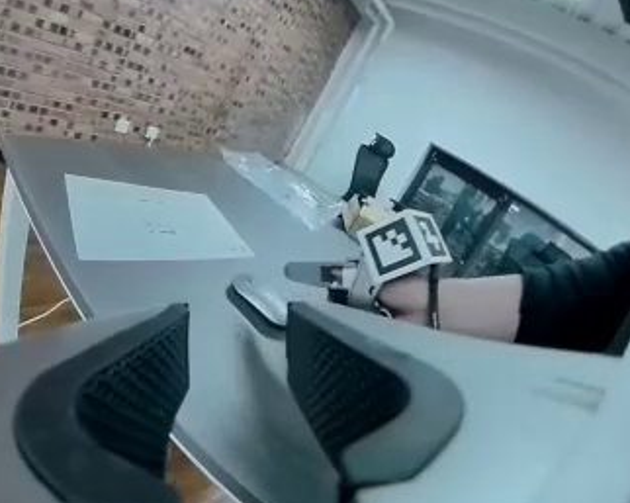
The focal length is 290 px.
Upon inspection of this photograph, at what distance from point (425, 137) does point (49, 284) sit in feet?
11.19

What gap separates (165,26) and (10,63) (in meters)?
0.98

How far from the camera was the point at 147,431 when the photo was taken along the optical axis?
0.261ft

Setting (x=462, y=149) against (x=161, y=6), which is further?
(x=462, y=149)

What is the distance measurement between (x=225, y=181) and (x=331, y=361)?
781mm

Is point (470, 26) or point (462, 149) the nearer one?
point (470, 26)

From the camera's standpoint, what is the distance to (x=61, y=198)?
0.34 metres

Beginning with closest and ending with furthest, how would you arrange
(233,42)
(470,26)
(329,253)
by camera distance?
(329,253) → (233,42) → (470,26)

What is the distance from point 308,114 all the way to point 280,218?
3000 millimetres

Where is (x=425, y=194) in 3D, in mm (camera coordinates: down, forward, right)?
(-582, 3272, 1235)

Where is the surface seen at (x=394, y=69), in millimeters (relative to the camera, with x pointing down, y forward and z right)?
(-1963, 2943, 988)

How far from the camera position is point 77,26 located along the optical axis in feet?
3.00

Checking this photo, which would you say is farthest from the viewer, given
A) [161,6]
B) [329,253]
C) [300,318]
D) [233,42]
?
[233,42]

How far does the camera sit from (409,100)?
2.99 meters

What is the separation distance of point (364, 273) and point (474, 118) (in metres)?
3.28

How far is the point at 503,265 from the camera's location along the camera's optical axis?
3.15 meters

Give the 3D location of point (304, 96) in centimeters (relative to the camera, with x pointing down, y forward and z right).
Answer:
(-173.4, 306.0, -6.4)

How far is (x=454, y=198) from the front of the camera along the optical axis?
318.2 centimetres

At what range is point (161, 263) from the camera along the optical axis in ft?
1.27

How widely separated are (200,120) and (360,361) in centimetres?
249.8

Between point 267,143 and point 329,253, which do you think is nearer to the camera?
point 329,253

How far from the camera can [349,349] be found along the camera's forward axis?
0.08m

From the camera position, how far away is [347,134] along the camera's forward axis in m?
3.26
